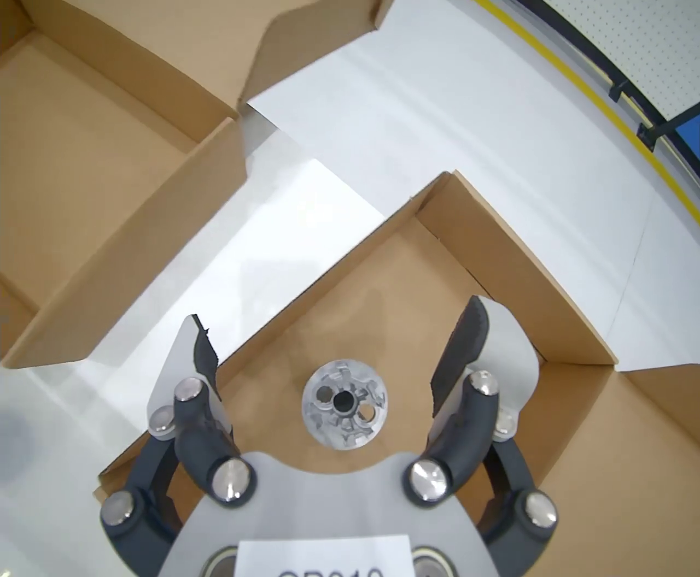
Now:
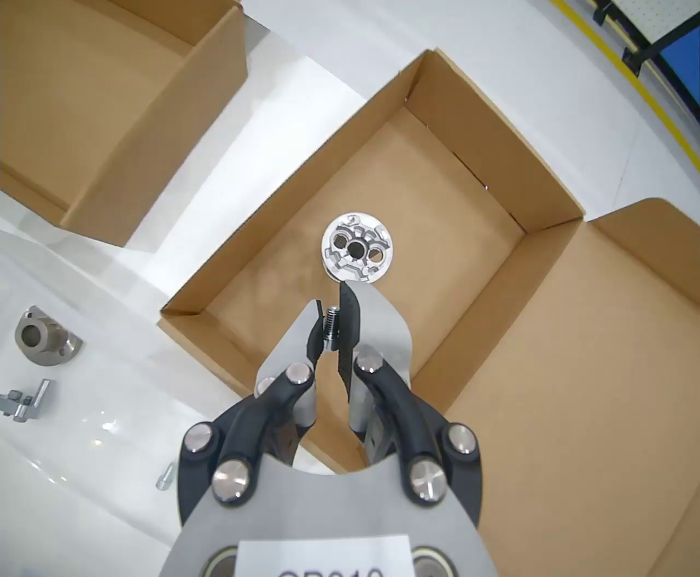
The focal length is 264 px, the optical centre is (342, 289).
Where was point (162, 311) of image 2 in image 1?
[100, 476]
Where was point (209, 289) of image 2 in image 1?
hidden
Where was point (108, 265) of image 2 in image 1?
[67, 377]
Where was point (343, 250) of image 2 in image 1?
[328, 405]
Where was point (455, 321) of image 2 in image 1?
hidden
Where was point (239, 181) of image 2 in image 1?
[224, 291]
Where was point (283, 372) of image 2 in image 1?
moved
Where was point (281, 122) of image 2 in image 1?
[279, 226]
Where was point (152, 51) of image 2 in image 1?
[152, 141]
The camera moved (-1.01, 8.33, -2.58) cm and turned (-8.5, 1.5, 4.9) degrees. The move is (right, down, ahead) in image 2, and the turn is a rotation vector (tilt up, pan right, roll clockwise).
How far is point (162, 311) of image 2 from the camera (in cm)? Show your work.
Same point in image 1: (100, 476)
Lens distortion: too large to triangulate
Depth by eye ≈ 18.2 cm
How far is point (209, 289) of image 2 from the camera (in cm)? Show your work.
Same point in image 1: hidden, so can't triangulate
Depth by eye ≈ 22.3 cm
